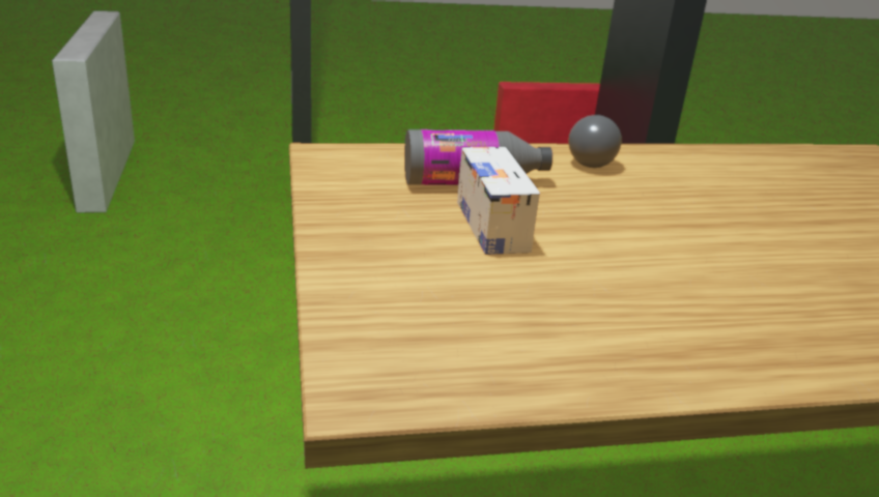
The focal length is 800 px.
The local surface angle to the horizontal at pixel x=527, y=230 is 90°.
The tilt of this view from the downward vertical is 62°.
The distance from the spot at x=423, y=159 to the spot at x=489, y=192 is 14.9 cm.
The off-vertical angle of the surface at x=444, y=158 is 20°.
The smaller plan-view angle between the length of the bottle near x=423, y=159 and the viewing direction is 79°.
